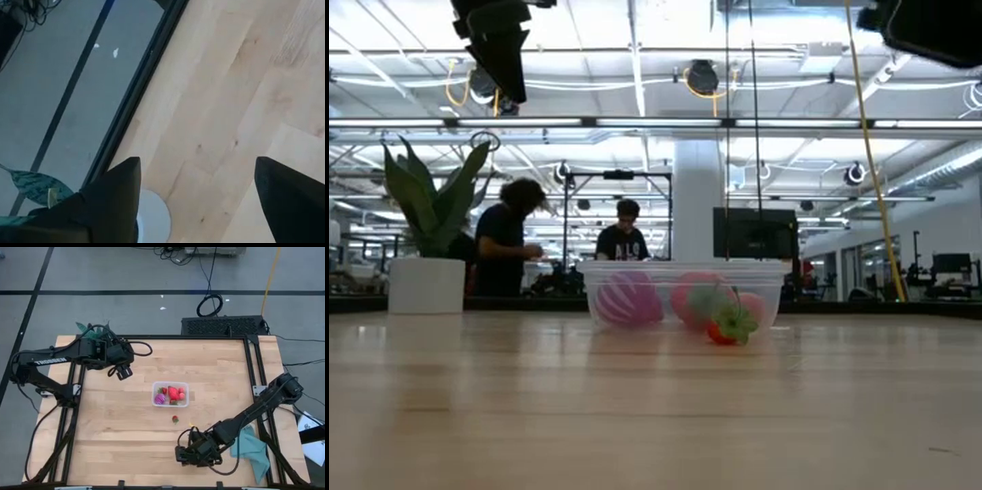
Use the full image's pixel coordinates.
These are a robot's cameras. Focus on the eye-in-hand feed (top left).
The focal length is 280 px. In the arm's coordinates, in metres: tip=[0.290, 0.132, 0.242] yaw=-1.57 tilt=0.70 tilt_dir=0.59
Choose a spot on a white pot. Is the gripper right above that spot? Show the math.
White pot: at (148, 222)
Spot straight below the gripper: (273, 180)
Error right in the image ≈ -0.145 m
Error up in the image ≈ -0.051 m
Image right, in the arm's axes = (cos(yaw), sin(yaw)) = (cos(-1.57), sin(-1.57)) = (0.001, -1.000)
Image up, in the arm's axes = (-sin(yaw), cos(yaw)) = (1.000, 0.001)
Move = error right * image right + error up * image up = -0.145 * (0.001, -1.000) + (-0.051) * (1.000, 0.001) = (-0.051, 0.145) m
New position = tip + move = (0.290, 0.132) + (-0.051, 0.145) = (0.239, 0.277) m
Length of the move = sqrt((-0.051)^2 + 0.145^2) = 0.154 m
Lined up (within 0.02 m)? 0.154 >= 0.02, so no
